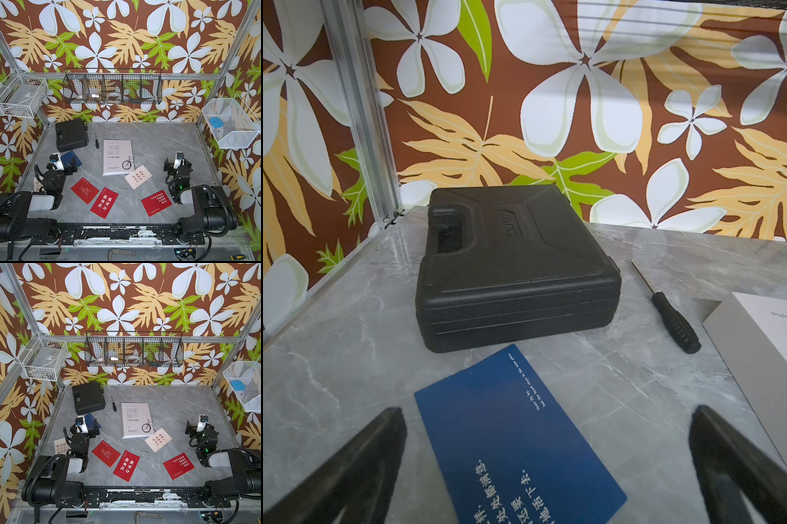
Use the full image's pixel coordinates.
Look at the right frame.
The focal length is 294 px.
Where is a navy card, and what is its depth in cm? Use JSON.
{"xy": [512, 435], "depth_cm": 21.6}
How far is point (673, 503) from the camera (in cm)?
18.9
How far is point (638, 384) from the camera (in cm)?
25.7
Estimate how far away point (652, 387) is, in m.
0.256
